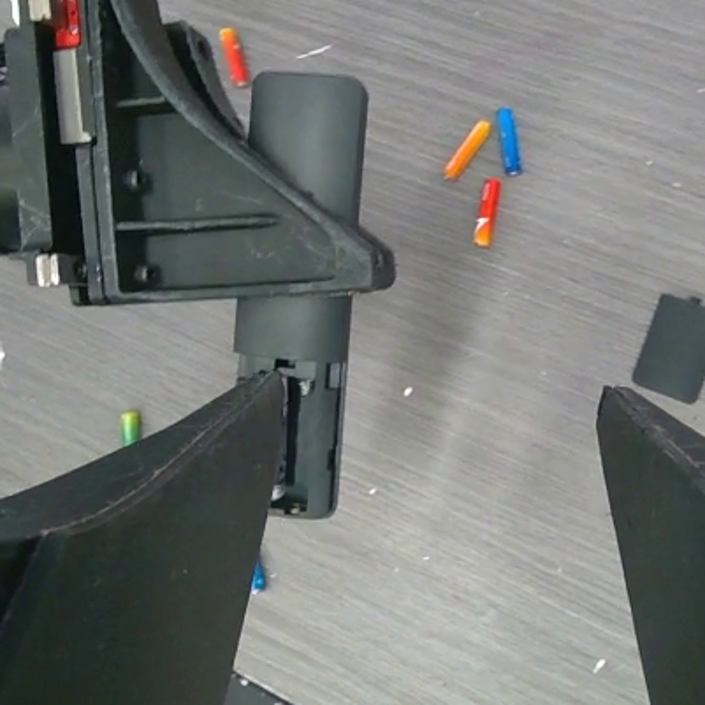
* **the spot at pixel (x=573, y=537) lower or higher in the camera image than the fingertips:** lower
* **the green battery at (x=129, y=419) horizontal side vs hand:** left
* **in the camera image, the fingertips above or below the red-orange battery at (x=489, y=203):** below
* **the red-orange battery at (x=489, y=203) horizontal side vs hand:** right
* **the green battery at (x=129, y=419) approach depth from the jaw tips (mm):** 139
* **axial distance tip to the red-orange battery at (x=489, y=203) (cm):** 23.9
